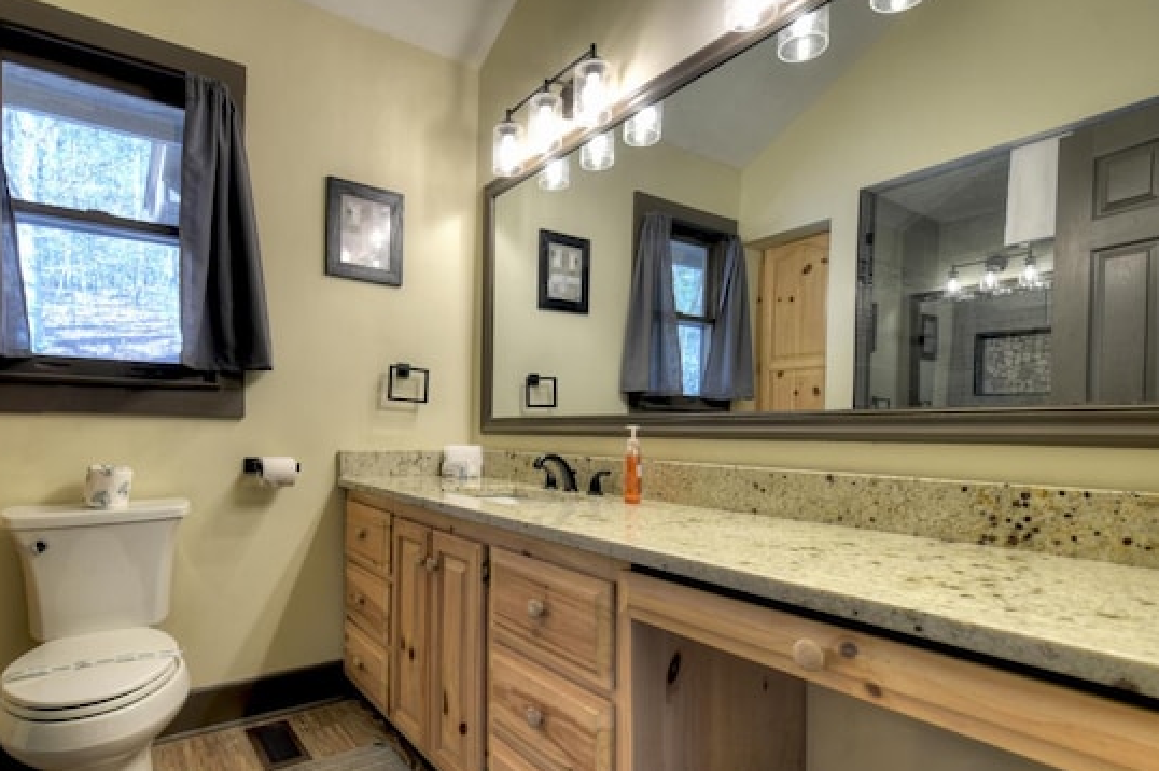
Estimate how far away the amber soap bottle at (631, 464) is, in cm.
162.3
